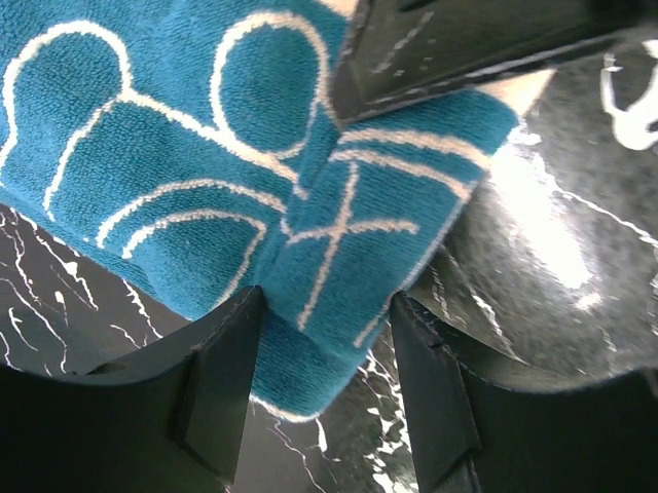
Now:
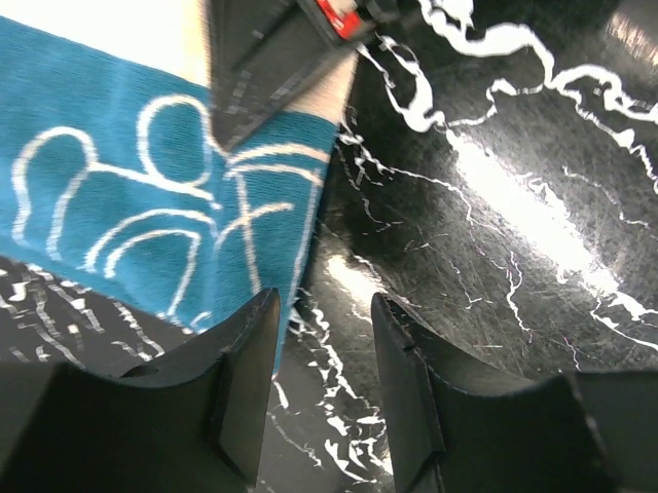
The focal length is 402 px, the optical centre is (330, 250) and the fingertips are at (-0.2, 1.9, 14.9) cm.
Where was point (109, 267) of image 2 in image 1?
[128, 248]
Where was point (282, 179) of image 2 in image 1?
[418, 187]
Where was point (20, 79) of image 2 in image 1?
out of view
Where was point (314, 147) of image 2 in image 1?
[484, 150]
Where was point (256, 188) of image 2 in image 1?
[372, 192]
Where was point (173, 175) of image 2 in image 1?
[250, 136]
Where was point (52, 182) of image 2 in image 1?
[60, 107]
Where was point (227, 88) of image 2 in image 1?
[384, 32]
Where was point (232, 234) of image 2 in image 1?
[312, 243]
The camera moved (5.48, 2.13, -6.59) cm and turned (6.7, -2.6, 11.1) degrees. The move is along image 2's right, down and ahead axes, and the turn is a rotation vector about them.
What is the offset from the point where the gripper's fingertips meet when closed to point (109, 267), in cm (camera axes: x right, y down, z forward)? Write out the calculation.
In image 1: (128, 248)
Lens distortion: small
With the camera's turn undone = (128, 248) rotated by (-6.7, 2.6, -11.1) degrees = (156, 331)
Parallax in y = 331 − 267 = 64 px
Pixels from centre = 331 − 250 = 81 px
Depth = (focal length × move down − pixels from centre × move ahead) / parallax = (402 × 2.13 − 81 × (-6.59)) / 64 = (856.26 − (-533.79)) / 64 = 1390.05 / 64 = 21.7 cm
Right of the camera ≈ -12.1 cm
Down from the camera ≈ 0.9 cm
Offset = (right, down, depth) − fingertips = (-12.1, 0.9, 21.7) − (-0.2, 1.9, 14.9) = (-11.9, -1.0, 6.8) cm
Between the fingers? no
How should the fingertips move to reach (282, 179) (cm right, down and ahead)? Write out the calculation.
In image 1: (418, 187)
Lens distortion: small
With the camera's turn undone = (418, 187) rotated by (-6.7, 2.6, -11.1) degrees = (427, 216)
Parallax in x = 427 − 282 = 145 px
Pixels from centre = 427 − 330 = 97 px
Depth = (focal length × move right − pixels from centre × move ahead) / parallax = (402 × 5.48 − 97 × (-6.59)) / 145 = (2202.96 − (-639.23)) / 145 = 2842.19 / 145 = 19.6 cm
Right of the camera = (x − centre x) × depth / focal length = (282 − 330) × 19.6 / 402 = -2.3 cm
Down from the camera = (y − centre y) × depth / focal length = (179 − 250) × 19.6 / 402 = -3.5 cm
Offset = (right, down, depth) − fingertips = (-2.3, -3.5, 19.6) − (-0.2, 1.9, 14.9) = (-2.1, -5.4, 4.7) cm
Between the fingers? no
